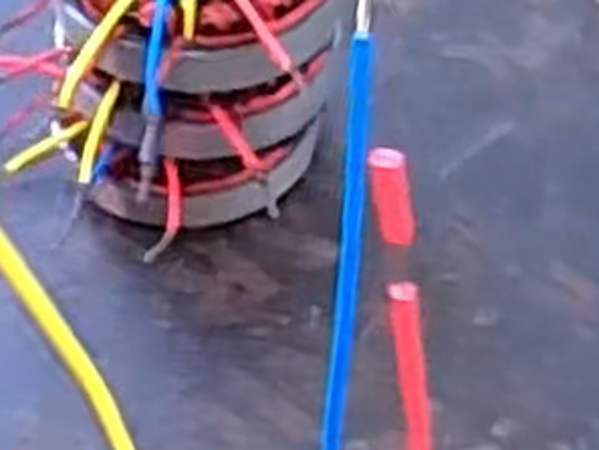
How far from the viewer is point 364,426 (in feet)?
1.438

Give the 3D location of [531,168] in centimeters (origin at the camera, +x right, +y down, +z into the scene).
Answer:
(8.2, -2.0, 50.1)

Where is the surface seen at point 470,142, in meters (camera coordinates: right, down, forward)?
(0.061, -0.029, 0.505)

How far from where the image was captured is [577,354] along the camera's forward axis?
1.490ft

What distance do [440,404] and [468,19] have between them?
0.170m

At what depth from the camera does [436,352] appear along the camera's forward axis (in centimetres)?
45.1

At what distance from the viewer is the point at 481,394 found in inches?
17.50

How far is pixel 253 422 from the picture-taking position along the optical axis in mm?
449

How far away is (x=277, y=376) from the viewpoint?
45.6 cm

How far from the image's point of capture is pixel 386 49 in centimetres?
52.3

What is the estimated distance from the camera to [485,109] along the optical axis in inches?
20.29

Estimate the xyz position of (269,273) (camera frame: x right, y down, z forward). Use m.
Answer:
(-0.009, 0.016, 0.475)

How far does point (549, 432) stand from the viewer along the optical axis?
0.436 m
